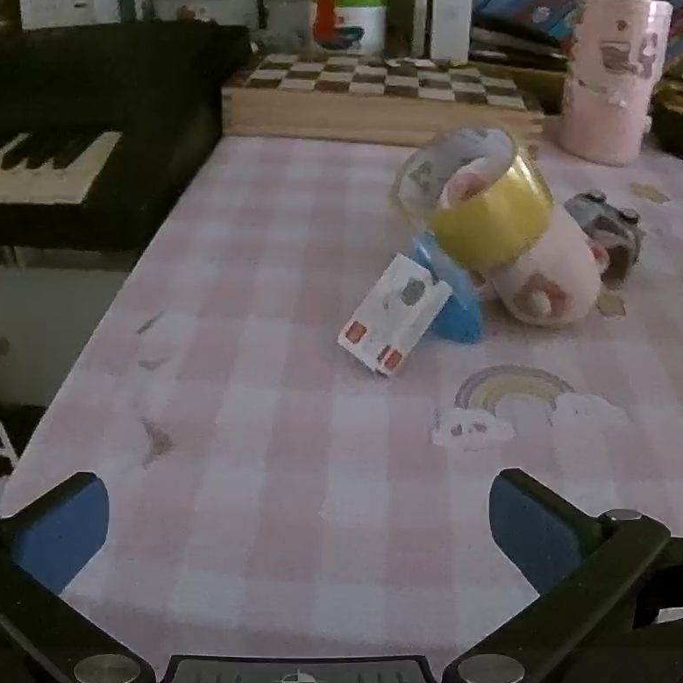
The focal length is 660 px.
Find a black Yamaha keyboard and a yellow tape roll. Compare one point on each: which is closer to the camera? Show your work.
Black Yamaha keyboard: pixel (62, 137), depth ≈ 55.0 cm
Yellow tape roll: pixel (491, 228), depth ≈ 32.8 cm
Compare the depths: 32.8 < 55.0
Closer to the camera: yellow tape roll
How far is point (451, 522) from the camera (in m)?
0.257
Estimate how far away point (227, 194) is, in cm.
49.2
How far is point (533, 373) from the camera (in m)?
0.330
